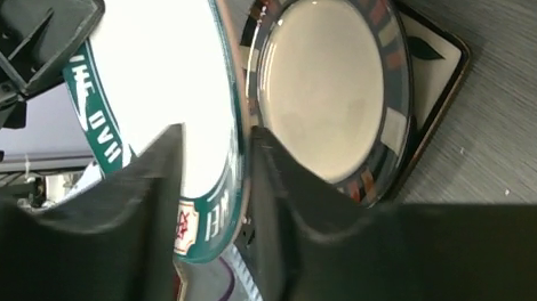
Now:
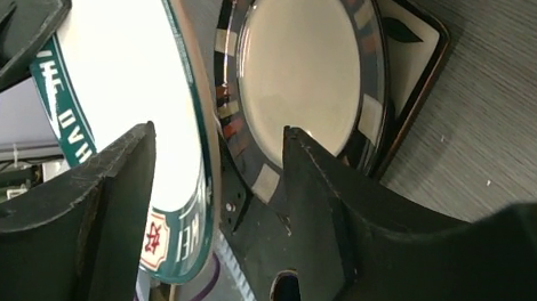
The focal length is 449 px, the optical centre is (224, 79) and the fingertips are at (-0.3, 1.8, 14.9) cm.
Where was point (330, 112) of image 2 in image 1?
[352, 125]
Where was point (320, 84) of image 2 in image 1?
[342, 99]
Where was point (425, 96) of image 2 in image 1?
[445, 110]
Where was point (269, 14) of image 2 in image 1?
[292, 32]
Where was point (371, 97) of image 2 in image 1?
[395, 110]
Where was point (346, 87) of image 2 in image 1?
[369, 101]
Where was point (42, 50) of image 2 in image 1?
[75, 55]
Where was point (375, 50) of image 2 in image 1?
[400, 66]
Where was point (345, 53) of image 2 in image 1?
[369, 69]
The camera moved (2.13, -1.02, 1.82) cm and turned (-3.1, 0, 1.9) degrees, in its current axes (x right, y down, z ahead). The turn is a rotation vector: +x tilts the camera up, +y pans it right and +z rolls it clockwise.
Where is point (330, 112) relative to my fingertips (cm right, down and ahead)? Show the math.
Match in image 1: (352, 125)
Lens distortion: small
Without the rotation = (352, 125) rotated by (3.1, 0, -1.9) degrees = (353, 96)
Disparity in x = 353 − 330 = 23 px
Pixels from centre = 353 − 224 = 129 px
Depth = (focal length × move right − pixels from centre × move ahead) ÷ disparity = (449 × 2.13 − 129 × 1.82) ÷ 23 = (956.37 − 234.78) ÷ 23 = 721.59 ÷ 23 = 31.4 cm
Right of the camera = (x − centre x) × depth ÷ focal length = (330 − 224) × 31.4 ÷ 449 = 7.4 cm
Down from the camera = (y − centre y) × depth ÷ focal length = (112 − 79) × 31.4 ÷ 449 = 2.3 cm
From the fingertips = (right, down, depth) − fingertips = (7.4, 2.3, 31.4) − (-0.3, 1.8, 14.9) = (7.7, 0.5, 16.5) cm
If I closed now, would that point be between the fingertips? no
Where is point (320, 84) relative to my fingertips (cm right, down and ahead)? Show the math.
Match in image 1: (342, 99)
Lens distortion: small
Without the rotation = (342, 99) rotated by (3.1, 0, -1.9) degrees = (342, 71)
Disparity in x = 342 − 320 = 22 px
Pixels from centre = 342 − 224 = 118 px
Depth = (focal length × move right − pixels from centre × move ahead) ÷ disparity = (449 × 2.13 − 118 × 1.82) ÷ 22 = (956.37 − 214.76) ÷ 22 = 741.61 ÷ 22 = 33.7 cm
Right of the camera = (x − centre x) × depth ÷ focal length = (320 − 224) × 33.7 ÷ 449 = 7.2 cm
Down from the camera = (y − centre y) × depth ÷ focal length = (84 − 79) × 33.7 ÷ 449 = 0.4 cm
From the fingertips = (right, down, depth) − fingertips = (7.2, 0.4, 33.7) − (-0.3, 1.8, 14.9) = (7.5, -1.4, 18.8) cm
If I closed now, would that point be between the fingertips? no
